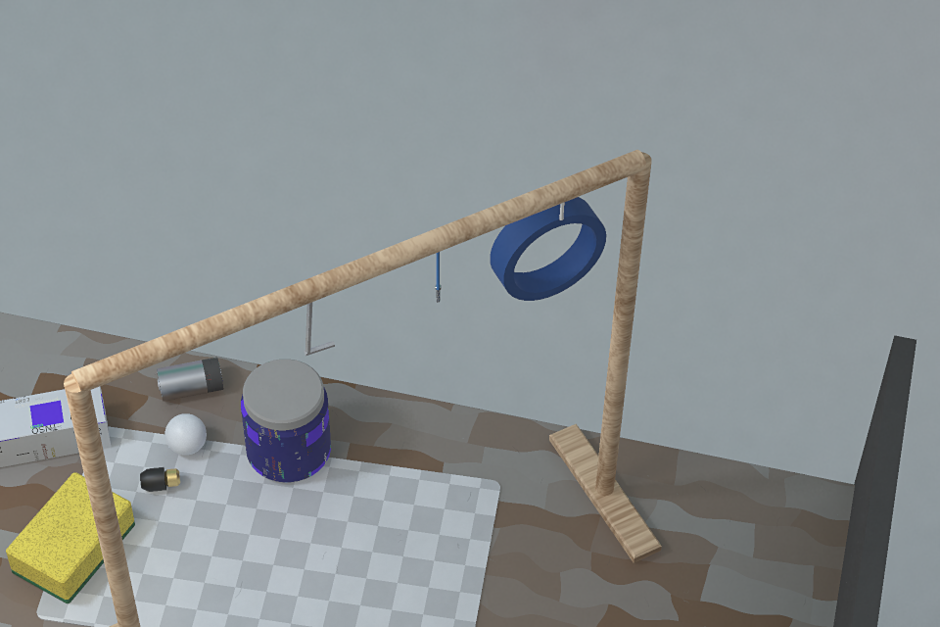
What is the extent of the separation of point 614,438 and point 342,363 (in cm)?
130.9

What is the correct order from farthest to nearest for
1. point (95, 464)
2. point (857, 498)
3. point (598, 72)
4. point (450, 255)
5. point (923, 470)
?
point (598, 72) → point (450, 255) → point (923, 470) → point (857, 498) → point (95, 464)

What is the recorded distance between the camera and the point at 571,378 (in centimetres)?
318.8

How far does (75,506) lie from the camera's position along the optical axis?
77.01 inches

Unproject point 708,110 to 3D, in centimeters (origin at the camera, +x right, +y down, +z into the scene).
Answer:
(40.2, -34.3, 355.1)

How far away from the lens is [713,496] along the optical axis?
2.021m

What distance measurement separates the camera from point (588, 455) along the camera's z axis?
2035mm

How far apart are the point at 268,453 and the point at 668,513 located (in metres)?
0.384

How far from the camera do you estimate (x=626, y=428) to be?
10.270 feet

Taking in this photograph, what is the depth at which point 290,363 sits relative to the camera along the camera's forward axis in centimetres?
198.8

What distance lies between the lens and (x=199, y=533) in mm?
1984

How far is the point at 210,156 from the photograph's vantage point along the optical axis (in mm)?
3470

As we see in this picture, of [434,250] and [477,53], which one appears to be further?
[477,53]

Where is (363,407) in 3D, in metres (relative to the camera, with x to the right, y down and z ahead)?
(-0.105, 0.092, 2.083)

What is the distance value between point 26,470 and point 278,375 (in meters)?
0.269

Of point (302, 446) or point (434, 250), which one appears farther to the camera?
point (302, 446)

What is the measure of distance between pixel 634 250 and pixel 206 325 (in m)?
0.385
